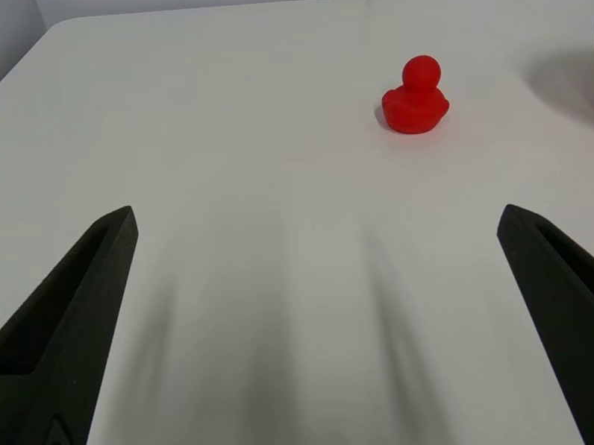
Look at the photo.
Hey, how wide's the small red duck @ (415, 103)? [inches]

1.3

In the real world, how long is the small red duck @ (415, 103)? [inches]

1.9

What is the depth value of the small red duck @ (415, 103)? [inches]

12.6

